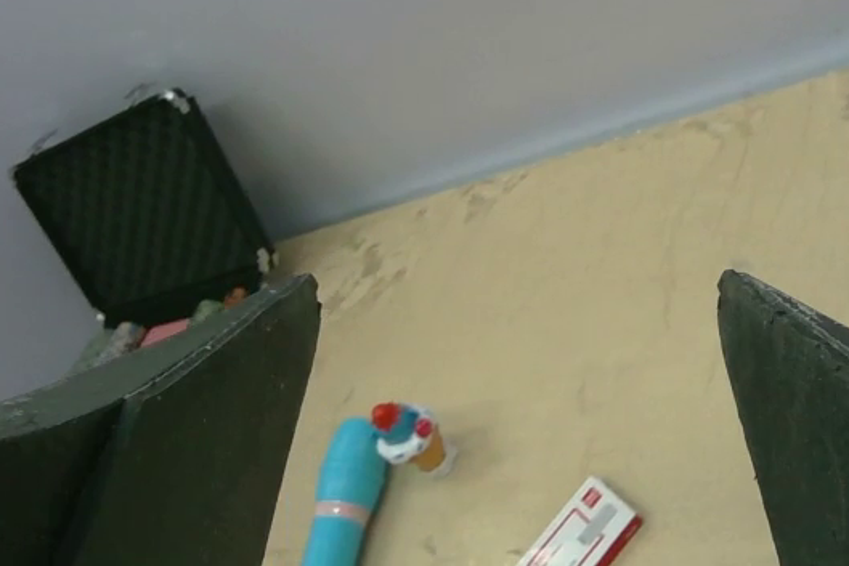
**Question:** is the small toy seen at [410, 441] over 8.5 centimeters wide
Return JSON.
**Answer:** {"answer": false}

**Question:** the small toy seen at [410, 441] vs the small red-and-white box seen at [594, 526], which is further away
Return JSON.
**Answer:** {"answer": "small toy"}

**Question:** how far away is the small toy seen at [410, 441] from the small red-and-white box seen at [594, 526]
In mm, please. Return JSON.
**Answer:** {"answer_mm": 130}

